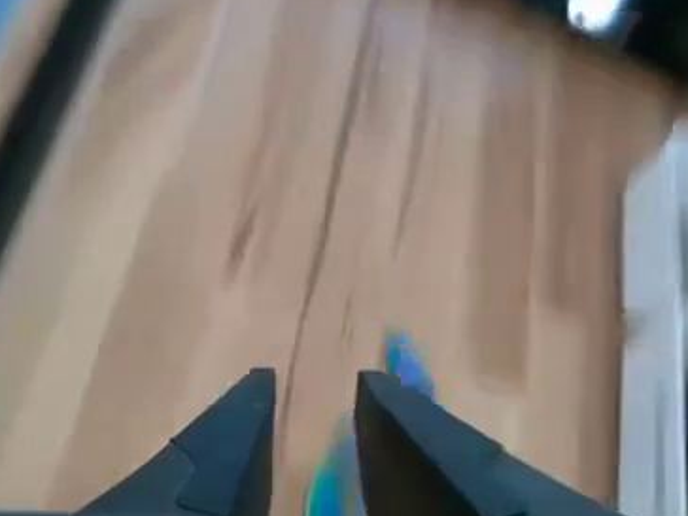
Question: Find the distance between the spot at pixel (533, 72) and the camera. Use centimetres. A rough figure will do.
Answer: 45 cm

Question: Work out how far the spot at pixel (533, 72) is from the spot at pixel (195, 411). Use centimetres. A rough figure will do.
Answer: 33 cm

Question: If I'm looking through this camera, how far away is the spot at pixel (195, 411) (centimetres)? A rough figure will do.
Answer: 26 cm

